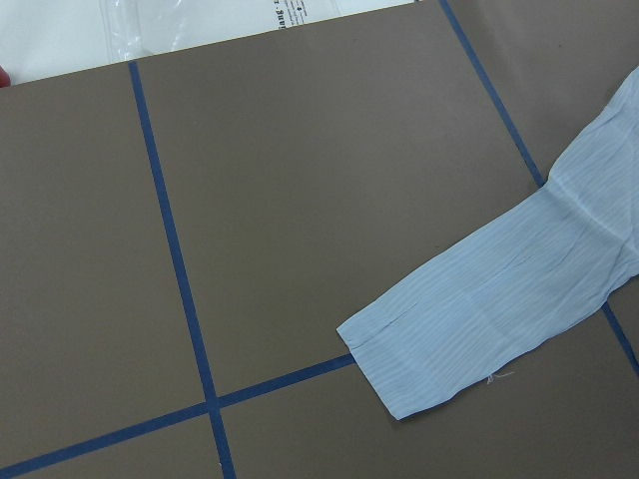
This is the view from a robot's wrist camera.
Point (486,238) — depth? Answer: It's 19.4 inches away.
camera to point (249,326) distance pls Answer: 17.6 inches or so.
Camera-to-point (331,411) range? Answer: Point (331,411) sits about 16.7 inches away.
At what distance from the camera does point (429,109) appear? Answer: Maybe 21.5 inches.
